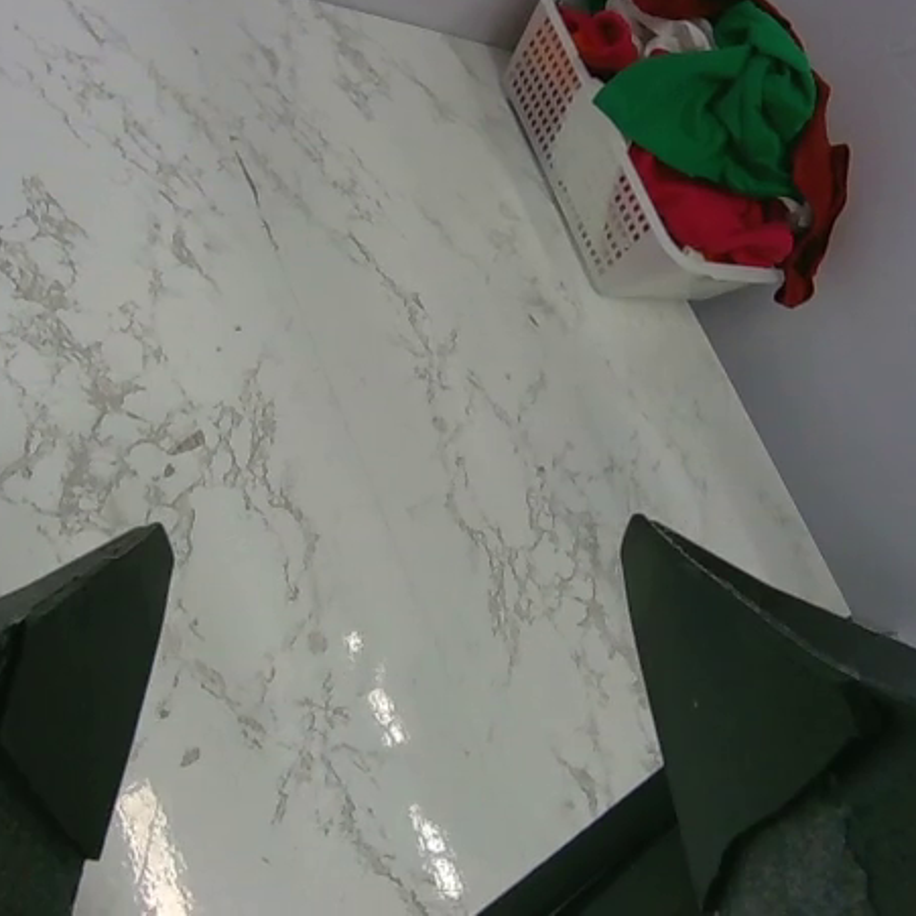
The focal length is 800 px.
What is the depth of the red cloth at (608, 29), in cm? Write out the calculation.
Real span ≈ 4.8 cm
Endpoints: (576, 44), (626, 22)
Span in the image = √((626 − 576)² + (44 − 22)²) = 55 px
Distance = focal length × real span / span in the image = 800 × 4.8 / 55 = 69.8 cm
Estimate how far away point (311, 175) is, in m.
0.615
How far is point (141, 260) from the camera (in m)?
0.491
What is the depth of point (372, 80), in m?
0.716
